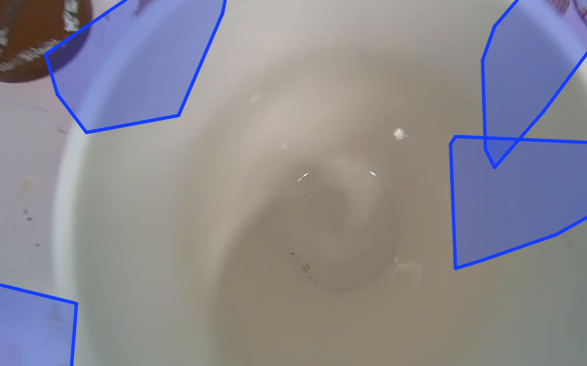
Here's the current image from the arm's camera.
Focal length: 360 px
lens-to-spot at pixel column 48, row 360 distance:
10.4 inches.
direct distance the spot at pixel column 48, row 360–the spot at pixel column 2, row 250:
3.2 inches.
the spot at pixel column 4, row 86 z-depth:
12.3 inches.
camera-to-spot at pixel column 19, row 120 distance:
12.0 inches.
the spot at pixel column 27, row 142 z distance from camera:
11.9 inches.
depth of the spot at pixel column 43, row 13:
12.5 inches.
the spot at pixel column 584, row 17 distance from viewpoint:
12.3 inches.
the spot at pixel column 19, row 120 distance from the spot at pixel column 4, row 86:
1.2 inches.
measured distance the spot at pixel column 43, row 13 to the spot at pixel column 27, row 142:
3.9 inches.
